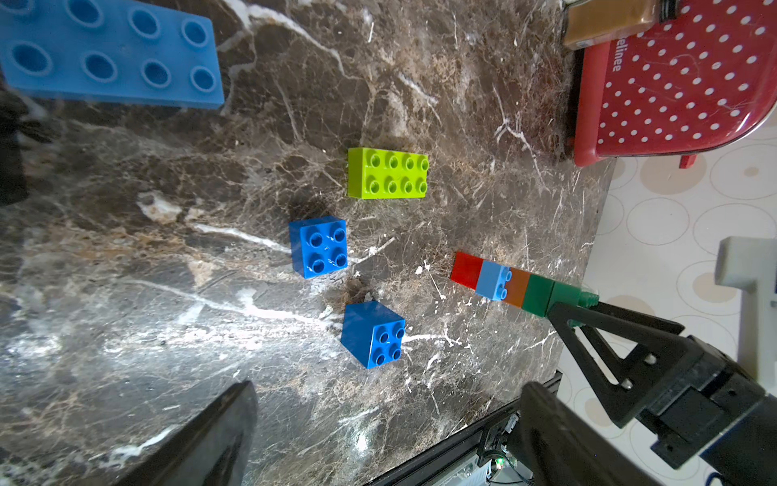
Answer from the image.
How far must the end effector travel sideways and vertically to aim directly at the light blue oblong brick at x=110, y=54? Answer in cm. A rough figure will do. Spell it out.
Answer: Ten centimetres left and ten centimetres up
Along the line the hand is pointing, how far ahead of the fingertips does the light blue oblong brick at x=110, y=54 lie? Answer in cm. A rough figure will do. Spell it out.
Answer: Six centimetres
